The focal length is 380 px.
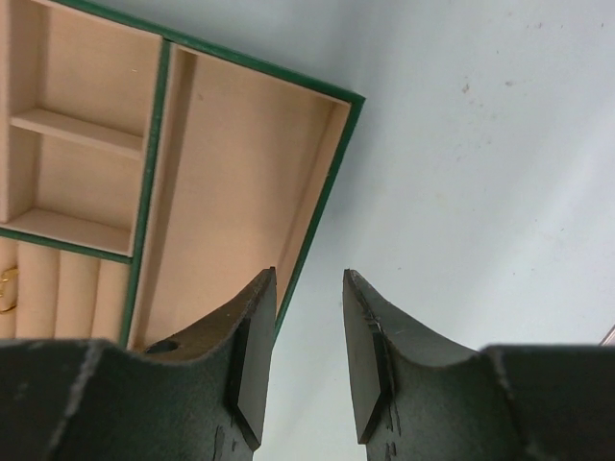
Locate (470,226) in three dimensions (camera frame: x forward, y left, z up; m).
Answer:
(0.184, -0.078, 0.003)

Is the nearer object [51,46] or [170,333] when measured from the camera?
[51,46]

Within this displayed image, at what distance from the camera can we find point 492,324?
0.700 feet

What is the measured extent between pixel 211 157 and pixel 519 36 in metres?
0.134

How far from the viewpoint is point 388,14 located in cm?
14.1

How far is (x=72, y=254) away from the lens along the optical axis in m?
0.152

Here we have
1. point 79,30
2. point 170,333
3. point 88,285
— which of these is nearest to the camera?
point 79,30

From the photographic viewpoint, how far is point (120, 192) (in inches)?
6.33

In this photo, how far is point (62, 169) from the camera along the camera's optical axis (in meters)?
0.154

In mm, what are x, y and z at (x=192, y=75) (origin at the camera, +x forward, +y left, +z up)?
(143, 46, 60)

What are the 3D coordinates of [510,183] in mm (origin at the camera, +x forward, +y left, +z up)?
(176, -94, 23)

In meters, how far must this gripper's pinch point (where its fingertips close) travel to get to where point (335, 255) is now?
0.038

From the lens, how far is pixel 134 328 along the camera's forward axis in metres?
0.170

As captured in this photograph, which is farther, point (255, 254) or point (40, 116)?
point (255, 254)

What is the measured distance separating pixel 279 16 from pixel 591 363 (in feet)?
0.473

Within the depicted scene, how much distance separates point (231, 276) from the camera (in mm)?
184

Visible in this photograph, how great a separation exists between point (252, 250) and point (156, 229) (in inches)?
1.72

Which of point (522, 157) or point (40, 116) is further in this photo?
point (522, 157)

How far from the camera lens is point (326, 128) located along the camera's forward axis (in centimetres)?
15.5

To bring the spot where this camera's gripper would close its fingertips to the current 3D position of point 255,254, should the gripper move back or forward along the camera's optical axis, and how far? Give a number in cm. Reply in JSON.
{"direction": "forward", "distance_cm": 3.0}

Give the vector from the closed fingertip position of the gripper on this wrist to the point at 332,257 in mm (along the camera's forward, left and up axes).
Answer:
(36, -11, 5)

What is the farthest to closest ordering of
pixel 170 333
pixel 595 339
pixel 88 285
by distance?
pixel 595 339 → pixel 170 333 → pixel 88 285

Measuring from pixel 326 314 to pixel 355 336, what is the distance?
0.323 feet

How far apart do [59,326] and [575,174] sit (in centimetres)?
25.0

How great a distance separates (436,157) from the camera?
0.549 ft

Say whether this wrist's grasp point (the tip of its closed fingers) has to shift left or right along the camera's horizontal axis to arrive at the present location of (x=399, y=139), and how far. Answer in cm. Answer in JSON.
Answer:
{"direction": "right", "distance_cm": 3.9}

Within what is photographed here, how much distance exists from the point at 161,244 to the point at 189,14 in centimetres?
9.6
